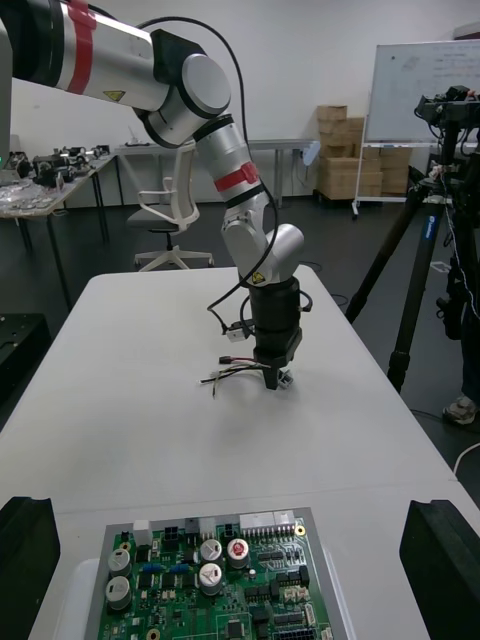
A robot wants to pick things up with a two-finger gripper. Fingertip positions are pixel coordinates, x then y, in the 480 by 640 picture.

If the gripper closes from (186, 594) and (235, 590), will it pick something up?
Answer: Yes

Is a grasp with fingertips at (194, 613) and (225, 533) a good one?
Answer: No

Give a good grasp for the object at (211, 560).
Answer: [[201, 533], [222, 613]]

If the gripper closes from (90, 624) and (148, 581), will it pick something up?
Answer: Yes

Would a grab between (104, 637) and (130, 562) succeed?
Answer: No

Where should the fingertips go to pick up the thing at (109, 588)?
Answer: [[86, 595], [154, 601]]

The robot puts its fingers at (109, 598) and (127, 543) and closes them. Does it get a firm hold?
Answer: No

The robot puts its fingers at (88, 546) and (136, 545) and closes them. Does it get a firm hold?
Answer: No

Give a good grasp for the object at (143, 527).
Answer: [[119, 540], [167, 537]]

